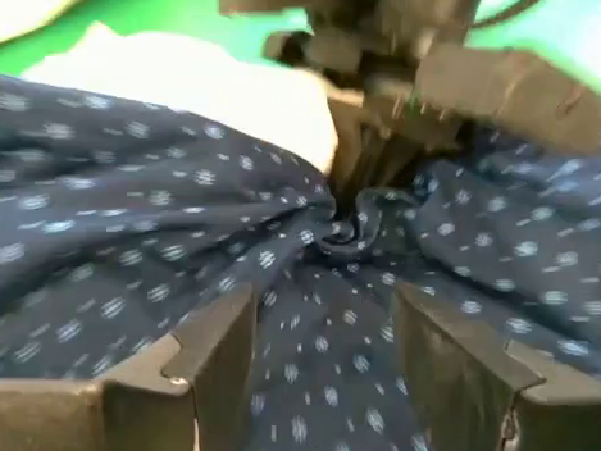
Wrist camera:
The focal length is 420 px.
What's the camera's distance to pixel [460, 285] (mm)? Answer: 203 millimetres.
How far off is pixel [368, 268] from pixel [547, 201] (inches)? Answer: 3.5 inches.
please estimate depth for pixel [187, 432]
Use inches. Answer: 2.2 inches.
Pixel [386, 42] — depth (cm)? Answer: 17.3 centimetres.
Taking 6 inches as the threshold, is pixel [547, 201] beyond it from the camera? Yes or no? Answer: Yes.
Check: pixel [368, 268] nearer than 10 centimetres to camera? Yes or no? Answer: No.
